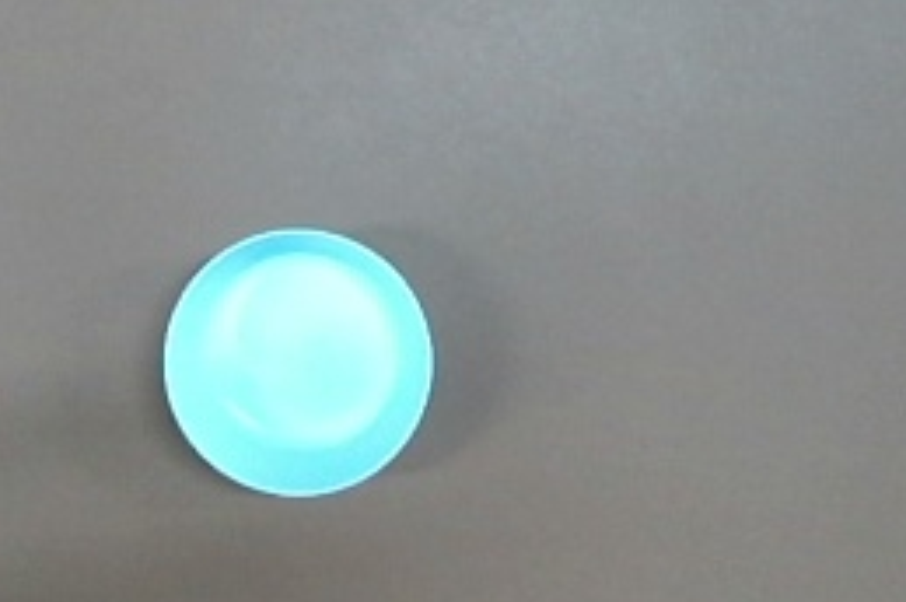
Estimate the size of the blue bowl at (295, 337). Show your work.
Physical size ≈ 12.3 cm
Edges: (299, 229), (299, 495)
Size in the image = 495 − 229 = 266 px
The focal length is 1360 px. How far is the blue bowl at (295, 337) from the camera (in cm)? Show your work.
Distance from the camera = focal length × physical size / size in the image = 1360 × 12.3 / 266 = 62.9 cm
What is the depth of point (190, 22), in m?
0.638
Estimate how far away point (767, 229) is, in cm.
63.8
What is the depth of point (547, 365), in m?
0.646
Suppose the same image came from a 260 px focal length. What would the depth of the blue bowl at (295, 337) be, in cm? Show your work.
Distance from the camera = focal length × physical size / size in the image = 260 × 12.3 / 266 = 12.0 cm
